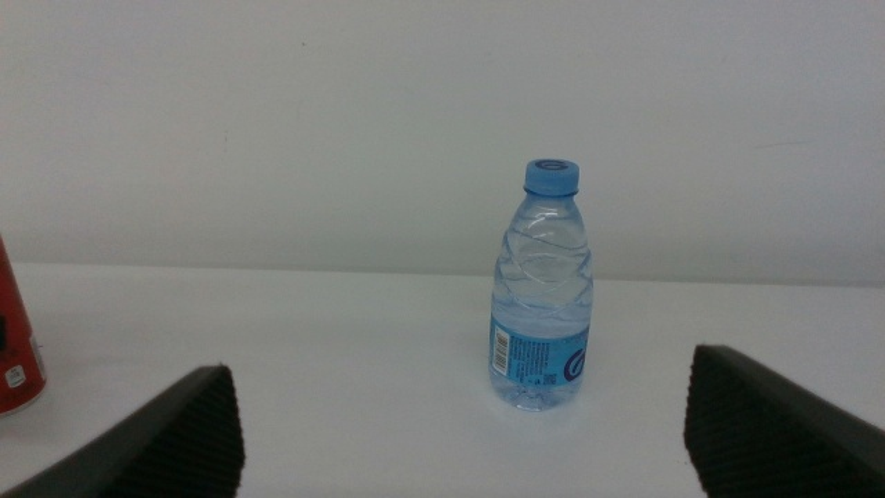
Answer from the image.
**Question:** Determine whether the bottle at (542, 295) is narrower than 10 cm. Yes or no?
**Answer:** Yes.

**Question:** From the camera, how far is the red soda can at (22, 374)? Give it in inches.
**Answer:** 16.3 in.

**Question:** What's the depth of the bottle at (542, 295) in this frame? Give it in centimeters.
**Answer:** 37.0 cm.

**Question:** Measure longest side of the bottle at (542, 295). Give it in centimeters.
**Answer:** 16.1 cm.

